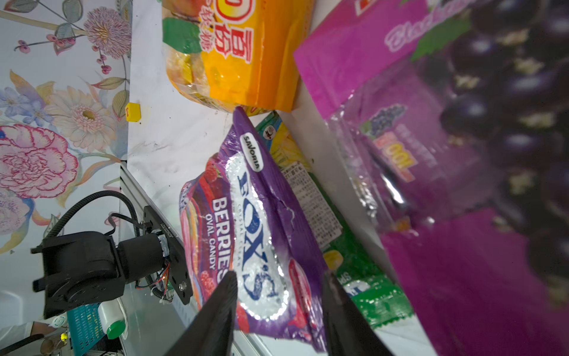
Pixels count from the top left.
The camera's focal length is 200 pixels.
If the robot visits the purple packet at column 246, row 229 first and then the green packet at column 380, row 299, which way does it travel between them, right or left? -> Right
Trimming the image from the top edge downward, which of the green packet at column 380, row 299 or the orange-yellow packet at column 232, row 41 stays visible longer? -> The green packet
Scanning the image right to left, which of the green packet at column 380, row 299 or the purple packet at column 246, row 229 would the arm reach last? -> The purple packet
